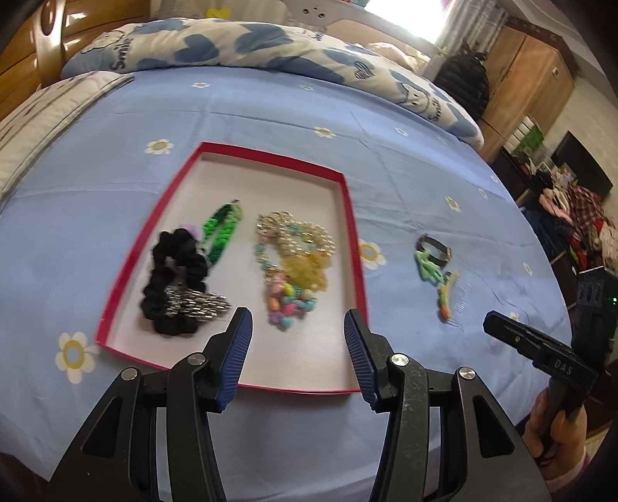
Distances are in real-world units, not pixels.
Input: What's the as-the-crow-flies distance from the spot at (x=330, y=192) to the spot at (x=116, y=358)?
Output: Roughly 32.4 cm.
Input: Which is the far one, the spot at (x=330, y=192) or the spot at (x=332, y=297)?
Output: The spot at (x=330, y=192).
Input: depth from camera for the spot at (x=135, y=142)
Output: Roughly 28.6 cm.
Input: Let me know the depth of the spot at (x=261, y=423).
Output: Roughly 14.5 cm.
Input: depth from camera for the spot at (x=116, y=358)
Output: Roughly 13.4 cm.
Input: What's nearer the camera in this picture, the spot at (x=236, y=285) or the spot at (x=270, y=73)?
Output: The spot at (x=236, y=285).
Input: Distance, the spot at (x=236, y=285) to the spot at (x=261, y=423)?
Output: Roughly 12.2 cm.
